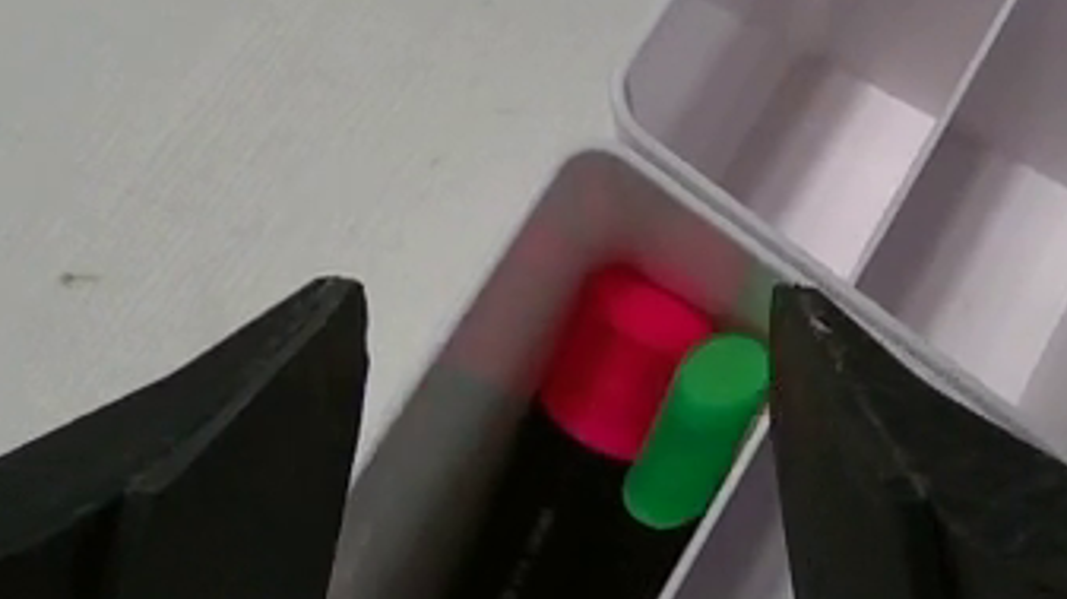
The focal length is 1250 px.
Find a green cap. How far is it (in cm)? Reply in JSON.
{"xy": [717, 391], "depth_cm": 22.2}
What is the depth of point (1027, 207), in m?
0.325
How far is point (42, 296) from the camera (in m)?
0.333
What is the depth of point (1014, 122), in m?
0.320
